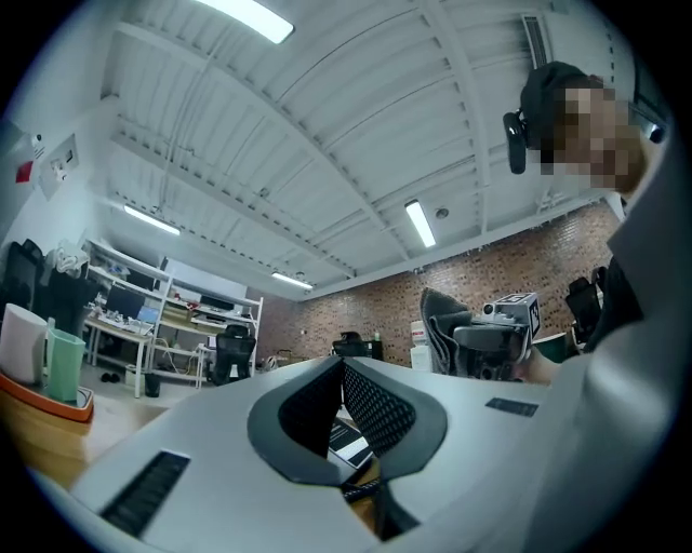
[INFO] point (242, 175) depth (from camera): 1806 mm
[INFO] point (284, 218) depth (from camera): 2646 mm
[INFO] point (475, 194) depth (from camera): 2098 mm
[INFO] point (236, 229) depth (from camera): 2732 mm
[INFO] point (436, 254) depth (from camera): 3263 mm
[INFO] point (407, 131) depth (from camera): 1419 mm
